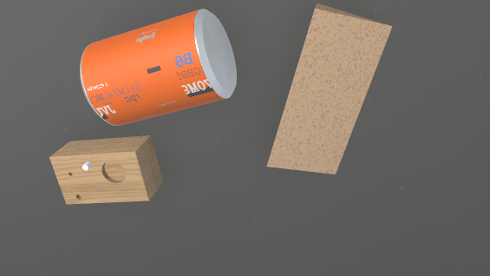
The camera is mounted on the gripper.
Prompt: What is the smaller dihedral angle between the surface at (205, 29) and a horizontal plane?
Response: 89 deg

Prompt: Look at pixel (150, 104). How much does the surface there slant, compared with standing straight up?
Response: 58 deg

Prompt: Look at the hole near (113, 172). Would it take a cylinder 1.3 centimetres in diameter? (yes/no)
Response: yes

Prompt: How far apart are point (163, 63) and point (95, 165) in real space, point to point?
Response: 15.0 centimetres

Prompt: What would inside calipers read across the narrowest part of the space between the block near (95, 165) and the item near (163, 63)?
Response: 2.9 centimetres

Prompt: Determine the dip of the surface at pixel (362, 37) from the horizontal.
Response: 22 deg

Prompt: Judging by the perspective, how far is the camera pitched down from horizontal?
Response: 62 deg

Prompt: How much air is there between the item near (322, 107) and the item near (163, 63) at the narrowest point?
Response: 4.5 centimetres

